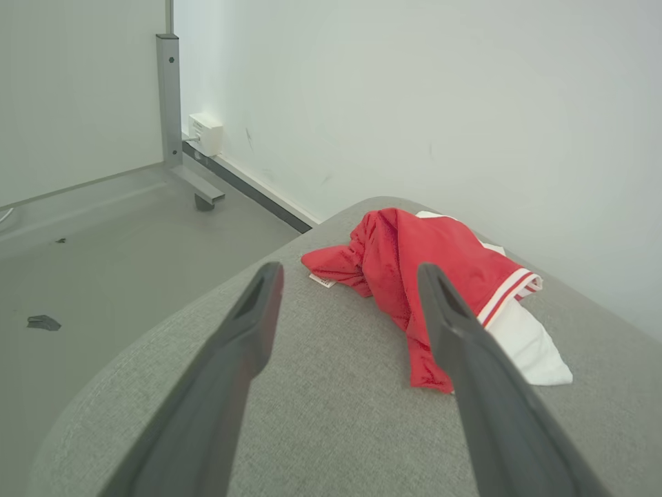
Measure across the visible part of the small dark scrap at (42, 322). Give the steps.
Real size ≈ 6.0 cm
Edge pixels: (27, 320), (60, 325)
Apparent size = √((60 − 27)² + (325 − 320)²) = 33 px
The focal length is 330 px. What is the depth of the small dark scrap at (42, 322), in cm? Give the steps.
Distance = focal length × real size / apparent size = 330 × 6.0 / 33 = 60.0 cm
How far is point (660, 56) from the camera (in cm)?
40.3
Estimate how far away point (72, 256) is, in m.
0.709
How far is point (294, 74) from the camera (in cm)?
70.3
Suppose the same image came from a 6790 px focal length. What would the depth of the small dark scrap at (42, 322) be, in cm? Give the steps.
Distance = focal length × real size / apparent size = 6790 × 6.0 / 33 = 1234.5 cm
